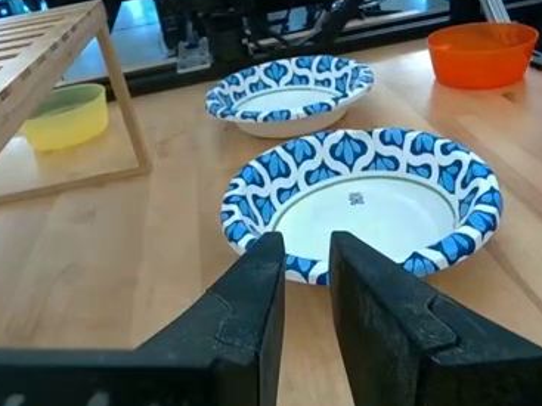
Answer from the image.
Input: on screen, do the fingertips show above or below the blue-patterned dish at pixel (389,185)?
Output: below
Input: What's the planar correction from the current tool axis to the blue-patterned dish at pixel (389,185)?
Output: 3.4 in to the right, then 3.1 in down
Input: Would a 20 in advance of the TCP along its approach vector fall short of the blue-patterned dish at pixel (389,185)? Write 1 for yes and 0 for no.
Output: 0
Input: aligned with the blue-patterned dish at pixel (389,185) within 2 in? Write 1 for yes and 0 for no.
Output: 0
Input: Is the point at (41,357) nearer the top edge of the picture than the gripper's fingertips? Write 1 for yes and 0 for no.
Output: 0
